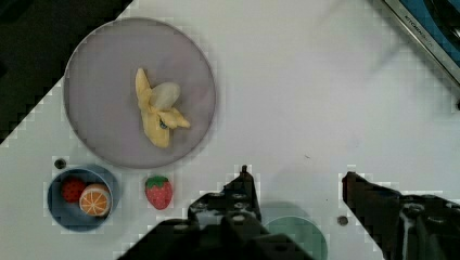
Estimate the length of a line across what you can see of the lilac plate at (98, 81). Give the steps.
Real size ~ 23.5 cm
Edge pixels: (139, 18), (139, 168)
Size in the image = 168 - 18 = 150 px
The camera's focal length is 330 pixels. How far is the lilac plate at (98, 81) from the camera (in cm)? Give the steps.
Distance = focal length * real size / size in the image = 330 * 23.5 / 150 = 51.7 cm
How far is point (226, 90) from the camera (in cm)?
53.3
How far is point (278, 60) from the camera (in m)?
0.537
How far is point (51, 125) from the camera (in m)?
0.540
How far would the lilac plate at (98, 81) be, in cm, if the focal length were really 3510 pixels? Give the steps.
Distance = focal length * real size / size in the image = 3510 * 23.5 / 150 = 549.9 cm
